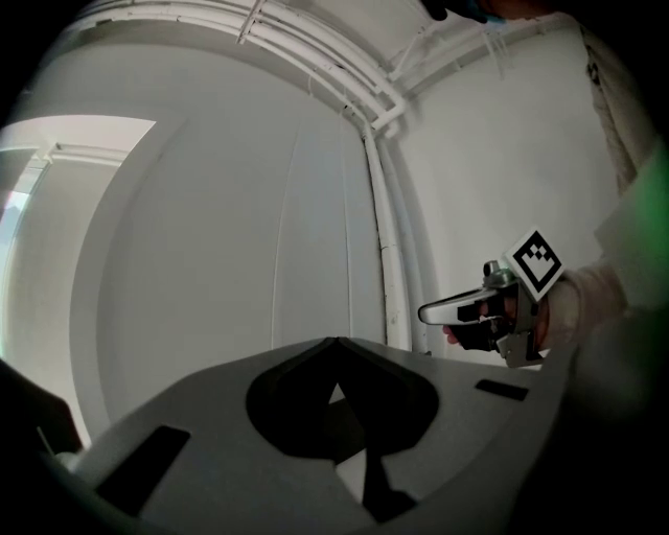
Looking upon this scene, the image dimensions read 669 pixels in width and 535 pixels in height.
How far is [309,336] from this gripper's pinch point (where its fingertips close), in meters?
0.399

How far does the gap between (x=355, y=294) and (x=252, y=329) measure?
1.337 ft

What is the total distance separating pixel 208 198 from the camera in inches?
13.52

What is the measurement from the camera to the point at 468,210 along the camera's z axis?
0.886 metres

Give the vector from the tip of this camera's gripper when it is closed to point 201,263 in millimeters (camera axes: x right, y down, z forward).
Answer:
(-331, -57, 201)

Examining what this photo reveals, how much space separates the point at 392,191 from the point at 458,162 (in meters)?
0.650

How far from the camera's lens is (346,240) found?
67.5cm

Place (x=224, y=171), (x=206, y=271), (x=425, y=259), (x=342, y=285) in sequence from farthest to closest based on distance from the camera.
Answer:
(x=425, y=259) → (x=342, y=285) → (x=224, y=171) → (x=206, y=271)

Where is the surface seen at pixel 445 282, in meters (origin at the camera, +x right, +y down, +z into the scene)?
(0.747, 0.117, 0.944)

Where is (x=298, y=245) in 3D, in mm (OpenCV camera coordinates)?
(-124, -68, 512)

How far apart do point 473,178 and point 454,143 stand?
0.424 m

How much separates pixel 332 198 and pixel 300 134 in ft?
1.286

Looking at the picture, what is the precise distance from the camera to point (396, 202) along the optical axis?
1043 mm

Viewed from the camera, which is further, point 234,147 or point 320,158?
point 320,158

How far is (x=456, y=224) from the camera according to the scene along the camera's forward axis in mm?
947

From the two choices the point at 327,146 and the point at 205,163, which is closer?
the point at 205,163

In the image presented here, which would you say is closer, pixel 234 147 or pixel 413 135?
pixel 234 147

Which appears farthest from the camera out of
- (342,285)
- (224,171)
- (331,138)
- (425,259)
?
(425,259)

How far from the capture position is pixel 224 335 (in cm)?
31.1

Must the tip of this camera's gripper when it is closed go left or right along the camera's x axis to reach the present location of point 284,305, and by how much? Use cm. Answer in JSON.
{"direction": "left", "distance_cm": 15.5}

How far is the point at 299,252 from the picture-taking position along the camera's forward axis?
0.507 m

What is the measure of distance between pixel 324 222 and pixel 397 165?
4.024ft

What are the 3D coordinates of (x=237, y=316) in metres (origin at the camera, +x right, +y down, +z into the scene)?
(-0.243, 0.126, 0.345)

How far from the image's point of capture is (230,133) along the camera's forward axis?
0.407m

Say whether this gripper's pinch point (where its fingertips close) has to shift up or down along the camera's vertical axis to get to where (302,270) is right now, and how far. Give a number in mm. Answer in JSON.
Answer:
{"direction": "up", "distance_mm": 38}

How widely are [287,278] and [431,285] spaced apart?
940mm

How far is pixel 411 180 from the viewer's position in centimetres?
126.9
